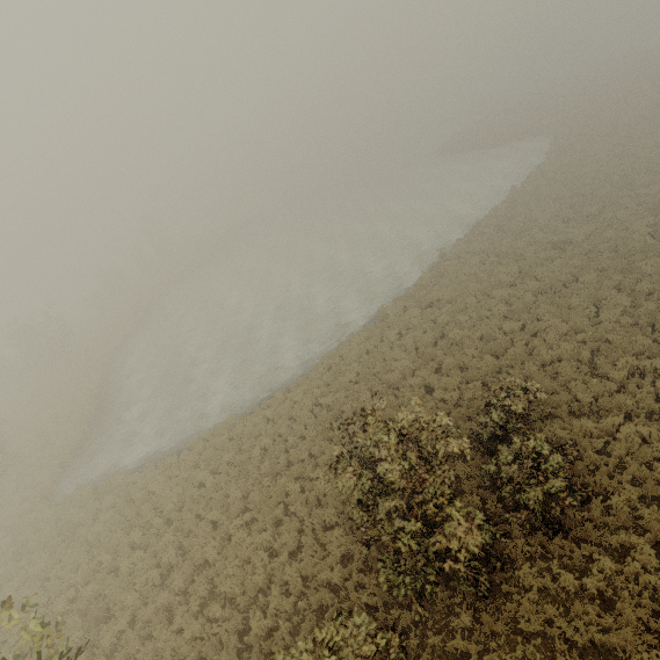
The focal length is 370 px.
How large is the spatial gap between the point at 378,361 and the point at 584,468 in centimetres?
944

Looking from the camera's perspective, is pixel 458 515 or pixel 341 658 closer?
pixel 341 658

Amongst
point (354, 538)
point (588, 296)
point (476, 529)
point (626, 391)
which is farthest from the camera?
point (588, 296)

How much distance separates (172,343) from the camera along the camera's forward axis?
32.3 meters

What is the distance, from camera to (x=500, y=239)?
78.8 feet

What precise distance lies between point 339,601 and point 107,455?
56.5ft

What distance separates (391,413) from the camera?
15100 mm

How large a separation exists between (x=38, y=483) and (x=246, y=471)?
47.7ft

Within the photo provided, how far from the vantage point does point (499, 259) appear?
23034mm

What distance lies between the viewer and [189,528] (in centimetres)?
1414

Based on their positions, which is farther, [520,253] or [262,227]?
[262,227]

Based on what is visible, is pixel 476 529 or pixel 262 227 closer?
pixel 476 529

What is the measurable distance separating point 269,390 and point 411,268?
13759 mm

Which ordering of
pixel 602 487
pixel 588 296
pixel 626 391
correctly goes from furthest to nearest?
pixel 588 296 > pixel 626 391 > pixel 602 487

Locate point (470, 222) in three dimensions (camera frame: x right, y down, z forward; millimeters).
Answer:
(11101, -8500, 29957)

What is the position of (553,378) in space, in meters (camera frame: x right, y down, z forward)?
(8.42, 1.85, 14.04)

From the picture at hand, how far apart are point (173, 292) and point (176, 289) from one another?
97cm

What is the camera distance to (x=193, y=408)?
72.8ft

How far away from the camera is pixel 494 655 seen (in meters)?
8.06

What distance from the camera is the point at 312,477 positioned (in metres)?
14.2
